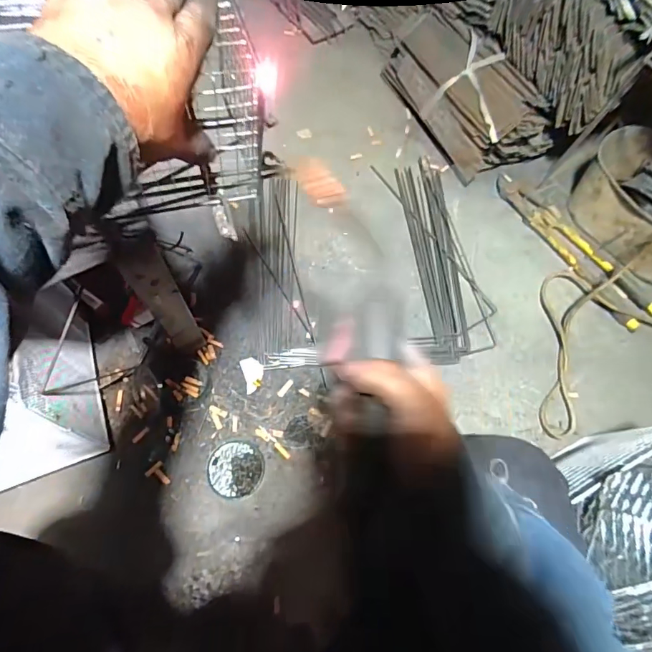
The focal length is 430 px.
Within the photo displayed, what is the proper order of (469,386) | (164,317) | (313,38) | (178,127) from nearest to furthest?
1. (178,127)
2. (164,317)
3. (469,386)
4. (313,38)

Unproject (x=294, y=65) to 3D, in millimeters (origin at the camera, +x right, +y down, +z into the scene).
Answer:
(-79, -657, 1097)

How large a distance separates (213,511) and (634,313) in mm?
913

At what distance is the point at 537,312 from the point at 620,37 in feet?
1.594

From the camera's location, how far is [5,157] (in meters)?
0.167

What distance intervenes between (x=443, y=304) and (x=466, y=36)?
0.558m

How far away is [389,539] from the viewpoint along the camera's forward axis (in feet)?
0.873

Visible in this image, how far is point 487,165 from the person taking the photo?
0.972m

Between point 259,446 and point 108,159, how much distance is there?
0.637 metres

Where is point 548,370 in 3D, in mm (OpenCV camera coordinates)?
(440, 89, 864)

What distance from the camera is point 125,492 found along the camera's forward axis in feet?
2.425

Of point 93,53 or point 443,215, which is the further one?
point 443,215

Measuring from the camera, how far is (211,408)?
0.787m

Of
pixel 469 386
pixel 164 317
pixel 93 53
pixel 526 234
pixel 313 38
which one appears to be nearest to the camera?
pixel 93 53

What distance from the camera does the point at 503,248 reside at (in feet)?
3.084

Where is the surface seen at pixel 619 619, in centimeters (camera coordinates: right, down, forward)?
(32.7, 32.7, 48.6)

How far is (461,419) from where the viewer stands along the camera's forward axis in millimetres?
818

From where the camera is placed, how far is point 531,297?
35.71 inches

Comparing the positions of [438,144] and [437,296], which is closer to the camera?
[437,296]

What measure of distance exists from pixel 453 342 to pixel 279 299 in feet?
1.159

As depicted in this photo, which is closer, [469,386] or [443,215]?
[469,386]

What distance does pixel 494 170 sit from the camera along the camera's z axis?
984 mm

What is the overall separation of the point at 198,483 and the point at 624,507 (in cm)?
62.2
